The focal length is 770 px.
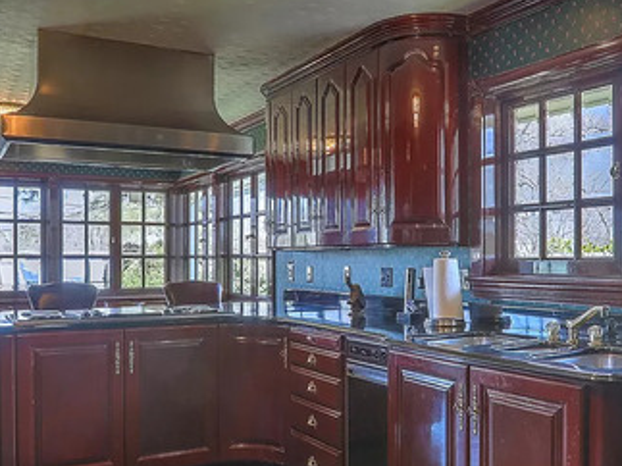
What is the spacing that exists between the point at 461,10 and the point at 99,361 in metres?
2.45

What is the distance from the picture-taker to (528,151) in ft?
11.1

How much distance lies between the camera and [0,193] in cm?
750

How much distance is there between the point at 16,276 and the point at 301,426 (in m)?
4.65

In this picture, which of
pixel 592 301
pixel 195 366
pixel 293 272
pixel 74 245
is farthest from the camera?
pixel 74 245

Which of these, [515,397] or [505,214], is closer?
[515,397]

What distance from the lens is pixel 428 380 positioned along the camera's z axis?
2765 mm

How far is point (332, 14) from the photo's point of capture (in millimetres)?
3608

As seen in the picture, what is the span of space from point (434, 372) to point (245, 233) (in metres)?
3.93

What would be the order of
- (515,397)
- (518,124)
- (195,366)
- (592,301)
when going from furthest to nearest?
(195,366)
(518,124)
(592,301)
(515,397)

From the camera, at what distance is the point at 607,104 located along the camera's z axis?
2996 millimetres

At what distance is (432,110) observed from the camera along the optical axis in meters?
3.57

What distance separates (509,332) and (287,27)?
185 centimetres

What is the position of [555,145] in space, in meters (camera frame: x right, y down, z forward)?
(1.06, -0.38, 3.23)

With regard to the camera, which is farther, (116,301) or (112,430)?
(116,301)

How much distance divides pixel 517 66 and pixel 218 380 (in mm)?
2222

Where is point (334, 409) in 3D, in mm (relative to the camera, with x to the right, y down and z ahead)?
(113, 803, 3529)

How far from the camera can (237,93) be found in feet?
17.5

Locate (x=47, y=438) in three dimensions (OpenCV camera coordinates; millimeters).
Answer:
(-1249, 975, 3783)

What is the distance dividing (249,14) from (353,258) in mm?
1707

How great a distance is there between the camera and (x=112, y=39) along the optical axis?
4021 millimetres

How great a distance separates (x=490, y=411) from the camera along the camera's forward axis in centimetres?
247

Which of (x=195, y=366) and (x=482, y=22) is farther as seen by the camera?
(x=195, y=366)
